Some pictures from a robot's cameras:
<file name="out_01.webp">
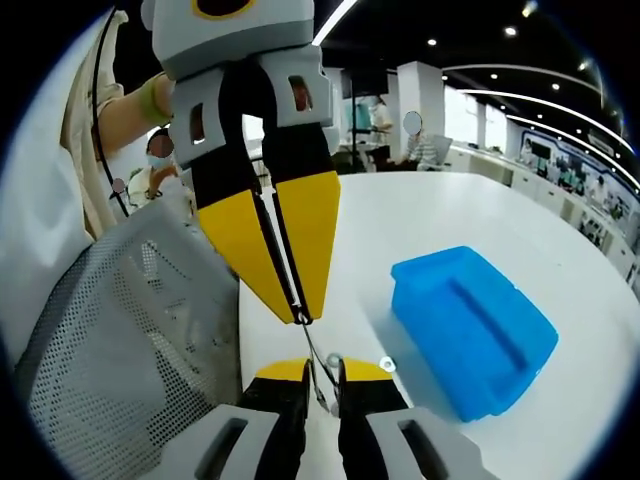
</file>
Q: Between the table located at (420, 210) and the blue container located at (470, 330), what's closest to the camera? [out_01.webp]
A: blue container
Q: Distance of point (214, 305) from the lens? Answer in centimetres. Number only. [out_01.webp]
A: 21.6
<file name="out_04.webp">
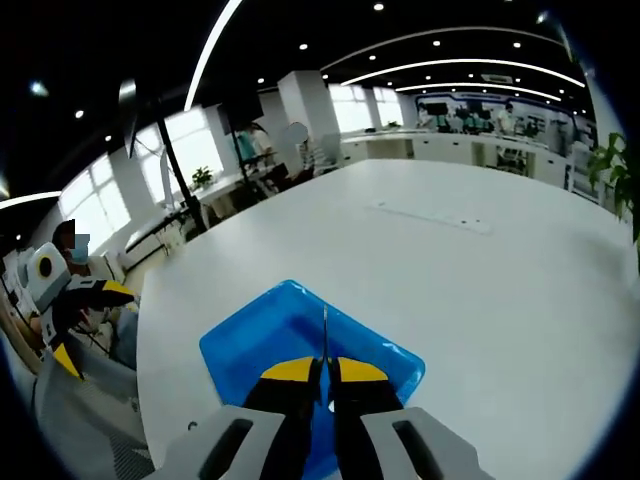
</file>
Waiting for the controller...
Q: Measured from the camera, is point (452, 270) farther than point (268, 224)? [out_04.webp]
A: no
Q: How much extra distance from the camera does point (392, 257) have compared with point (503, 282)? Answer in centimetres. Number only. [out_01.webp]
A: 13.5
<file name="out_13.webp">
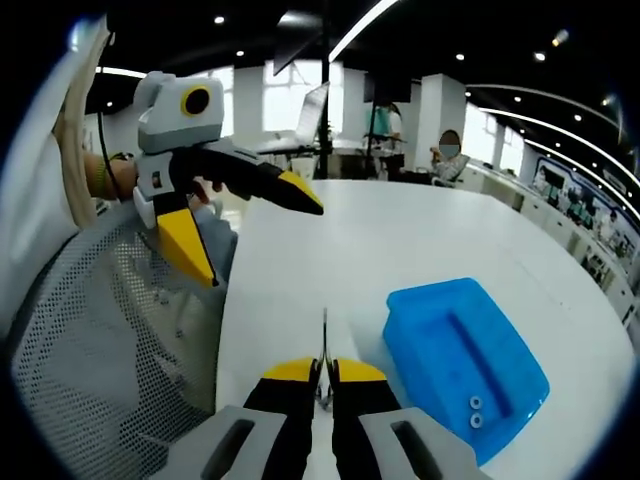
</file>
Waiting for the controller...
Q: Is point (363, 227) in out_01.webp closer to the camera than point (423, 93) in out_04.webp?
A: yes
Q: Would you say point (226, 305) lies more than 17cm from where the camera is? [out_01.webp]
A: yes
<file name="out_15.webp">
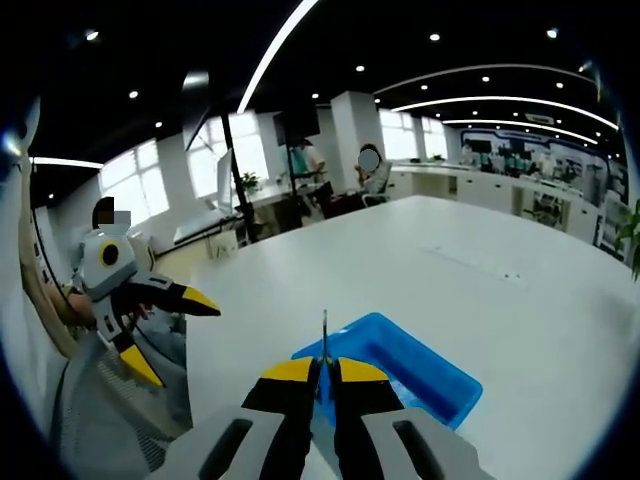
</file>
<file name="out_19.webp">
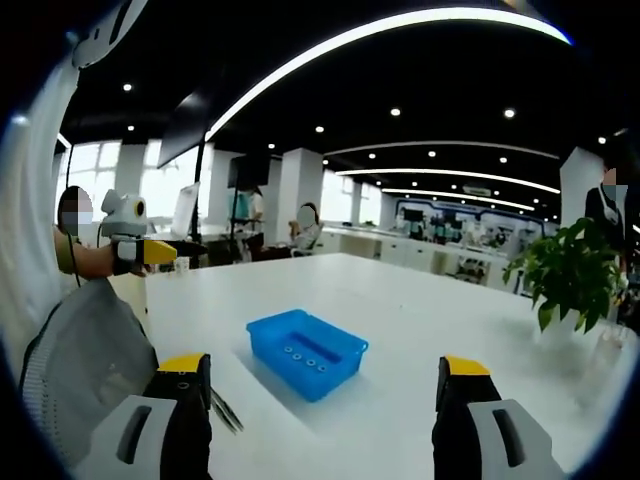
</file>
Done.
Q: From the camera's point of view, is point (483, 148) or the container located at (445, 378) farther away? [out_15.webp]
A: point (483, 148)
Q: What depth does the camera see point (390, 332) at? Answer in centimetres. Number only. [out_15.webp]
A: 22.8
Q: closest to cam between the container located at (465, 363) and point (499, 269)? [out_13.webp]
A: container located at (465, 363)
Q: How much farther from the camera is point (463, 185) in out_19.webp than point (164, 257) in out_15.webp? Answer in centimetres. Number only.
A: 128.6
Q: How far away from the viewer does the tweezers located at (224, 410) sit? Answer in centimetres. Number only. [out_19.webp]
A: 19.0
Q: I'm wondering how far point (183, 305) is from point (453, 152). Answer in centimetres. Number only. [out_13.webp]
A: 222.6
